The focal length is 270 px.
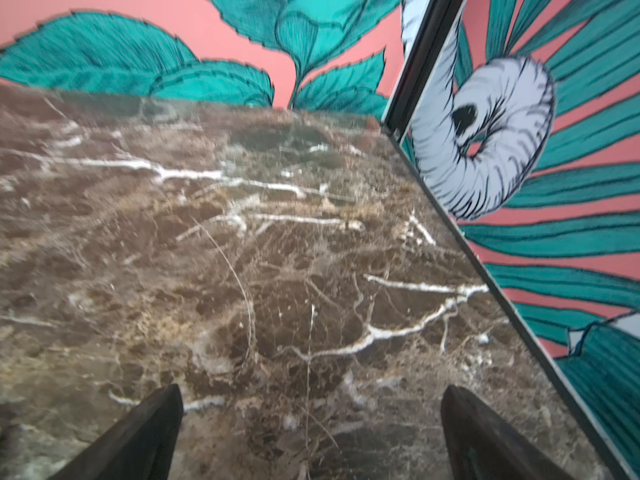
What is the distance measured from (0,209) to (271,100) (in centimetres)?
33.1

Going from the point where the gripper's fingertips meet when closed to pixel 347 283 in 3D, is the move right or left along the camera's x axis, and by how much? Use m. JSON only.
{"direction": "right", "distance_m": 0.027}

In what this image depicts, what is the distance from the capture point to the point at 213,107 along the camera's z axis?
351mm

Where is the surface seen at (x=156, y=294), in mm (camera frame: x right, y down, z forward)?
(-113, 35, 180)

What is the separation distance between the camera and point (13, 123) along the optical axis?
255mm

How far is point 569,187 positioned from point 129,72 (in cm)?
51.1

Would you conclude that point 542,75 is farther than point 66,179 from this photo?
Yes

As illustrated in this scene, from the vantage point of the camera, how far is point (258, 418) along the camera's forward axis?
0.149 metres

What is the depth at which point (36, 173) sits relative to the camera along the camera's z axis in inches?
8.80

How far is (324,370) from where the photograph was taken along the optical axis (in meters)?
0.173

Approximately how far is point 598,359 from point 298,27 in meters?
0.467

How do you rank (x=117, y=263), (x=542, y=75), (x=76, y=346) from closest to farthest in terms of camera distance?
(x=76, y=346) → (x=117, y=263) → (x=542, y=75)

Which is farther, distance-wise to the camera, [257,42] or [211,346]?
[257,42]

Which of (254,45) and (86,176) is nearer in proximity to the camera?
(86,176)

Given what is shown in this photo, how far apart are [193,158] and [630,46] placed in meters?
0.379

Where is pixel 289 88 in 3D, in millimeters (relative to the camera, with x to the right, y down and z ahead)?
(-47, -214, 412)

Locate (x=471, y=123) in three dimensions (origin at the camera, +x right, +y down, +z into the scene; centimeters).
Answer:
(19.3, -13.9, 35.7)

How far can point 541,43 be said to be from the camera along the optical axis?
28.0cm

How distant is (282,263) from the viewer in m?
0.220

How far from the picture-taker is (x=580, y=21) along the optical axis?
0.250 metres

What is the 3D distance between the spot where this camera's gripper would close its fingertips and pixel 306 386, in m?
0.079

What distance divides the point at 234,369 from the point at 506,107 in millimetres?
370

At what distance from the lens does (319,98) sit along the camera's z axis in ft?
1.427

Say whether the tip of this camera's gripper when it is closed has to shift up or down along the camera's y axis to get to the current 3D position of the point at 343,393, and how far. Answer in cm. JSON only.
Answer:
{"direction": "down", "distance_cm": 3.7}

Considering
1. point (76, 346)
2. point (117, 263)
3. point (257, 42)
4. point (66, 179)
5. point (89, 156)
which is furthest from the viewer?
point (257, 42)

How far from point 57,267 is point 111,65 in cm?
29.0

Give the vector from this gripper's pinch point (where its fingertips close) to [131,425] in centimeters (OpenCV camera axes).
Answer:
(-4.6, -0.7, -2.4)
